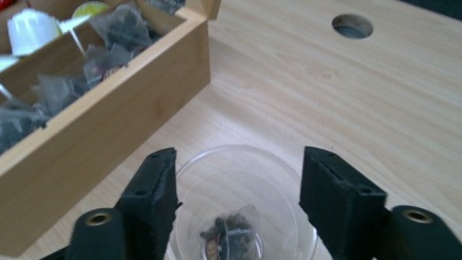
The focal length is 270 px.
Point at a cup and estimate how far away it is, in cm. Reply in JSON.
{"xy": [35, 30], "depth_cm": 22.6}
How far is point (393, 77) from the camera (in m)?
0.286
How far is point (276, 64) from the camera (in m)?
0.298
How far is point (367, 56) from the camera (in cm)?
30.3
